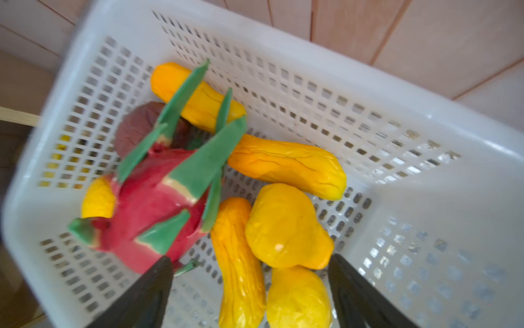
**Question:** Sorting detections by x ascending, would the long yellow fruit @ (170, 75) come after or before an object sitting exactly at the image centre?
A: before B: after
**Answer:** A: before

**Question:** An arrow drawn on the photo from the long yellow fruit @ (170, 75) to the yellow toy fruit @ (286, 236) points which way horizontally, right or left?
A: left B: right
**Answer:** B: right

